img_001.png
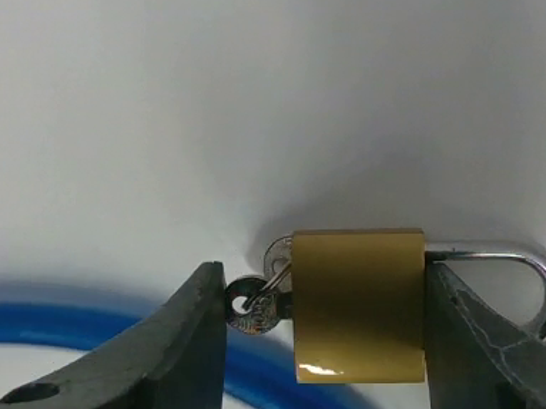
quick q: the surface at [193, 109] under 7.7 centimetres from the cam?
No.
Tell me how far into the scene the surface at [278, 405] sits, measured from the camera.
Around 16.2 centimetres.
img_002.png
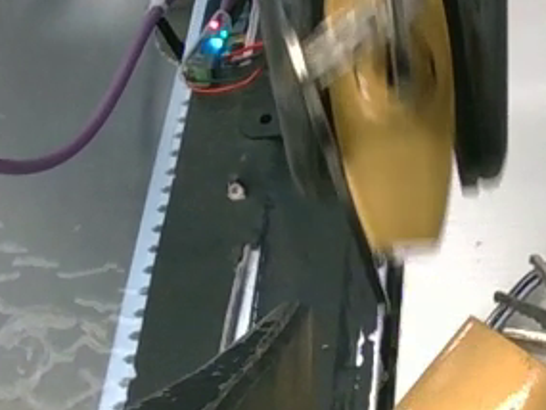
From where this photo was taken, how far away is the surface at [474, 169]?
Around 9.6 centimetres.
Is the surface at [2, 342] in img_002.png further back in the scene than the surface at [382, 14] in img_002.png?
Yes.
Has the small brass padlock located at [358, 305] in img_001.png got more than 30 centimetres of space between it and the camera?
No.
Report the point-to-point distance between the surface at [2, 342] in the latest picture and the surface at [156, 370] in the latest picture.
Around 8.6 centimetres.
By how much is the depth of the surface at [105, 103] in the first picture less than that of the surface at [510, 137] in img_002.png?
19.7 centimetres.
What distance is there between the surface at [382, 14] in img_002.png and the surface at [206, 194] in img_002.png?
Around 34.2 centimetres.
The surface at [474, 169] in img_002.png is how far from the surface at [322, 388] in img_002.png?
Around 26.4 centimetres.
